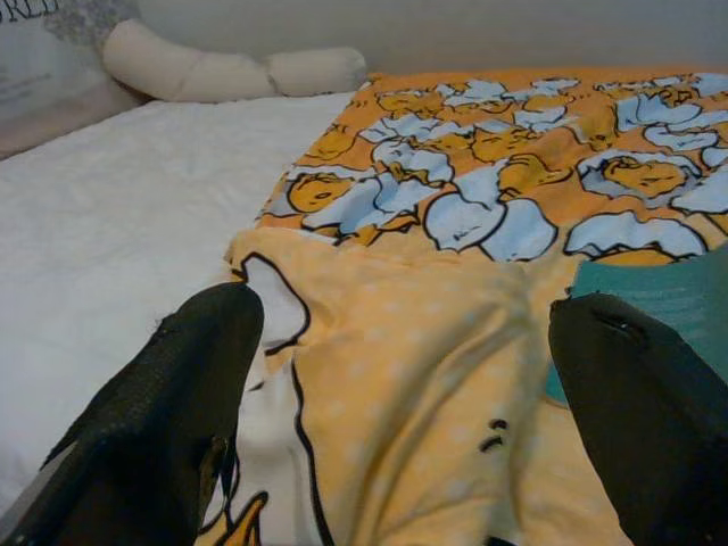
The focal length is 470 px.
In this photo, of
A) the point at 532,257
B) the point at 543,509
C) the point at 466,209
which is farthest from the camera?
the point at 466,209

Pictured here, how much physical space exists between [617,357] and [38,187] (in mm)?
1035

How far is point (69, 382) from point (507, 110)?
2.909 ft

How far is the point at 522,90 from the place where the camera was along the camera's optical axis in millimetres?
1069

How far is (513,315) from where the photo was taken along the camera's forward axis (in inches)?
13.35

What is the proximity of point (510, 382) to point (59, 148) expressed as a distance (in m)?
1.14

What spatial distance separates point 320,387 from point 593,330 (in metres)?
0.21

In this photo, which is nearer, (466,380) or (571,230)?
(466,380)

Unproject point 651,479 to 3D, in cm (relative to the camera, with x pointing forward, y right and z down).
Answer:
(6.8, 4.2, 3.0)

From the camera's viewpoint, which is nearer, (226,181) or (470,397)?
(470,397)

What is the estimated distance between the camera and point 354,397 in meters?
0.27

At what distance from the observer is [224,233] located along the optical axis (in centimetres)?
63.5

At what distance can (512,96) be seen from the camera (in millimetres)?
1031

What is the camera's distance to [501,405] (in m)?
0.29

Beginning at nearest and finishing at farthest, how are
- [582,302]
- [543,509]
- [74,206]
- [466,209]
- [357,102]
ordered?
[582,302] → [543,509] → [466,209] → [74,206] → [357,102]

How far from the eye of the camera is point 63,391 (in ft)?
1.39

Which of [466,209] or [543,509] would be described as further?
[466,209]

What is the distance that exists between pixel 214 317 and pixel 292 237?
0.39 metres

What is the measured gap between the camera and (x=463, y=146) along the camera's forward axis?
792mm

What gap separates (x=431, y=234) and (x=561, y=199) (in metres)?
0.18

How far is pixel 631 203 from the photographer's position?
56.6cm

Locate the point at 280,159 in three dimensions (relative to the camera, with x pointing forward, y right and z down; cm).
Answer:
(85.5, -16.0, -21.5)

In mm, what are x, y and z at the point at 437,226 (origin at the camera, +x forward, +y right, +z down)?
(562, 85, -59)
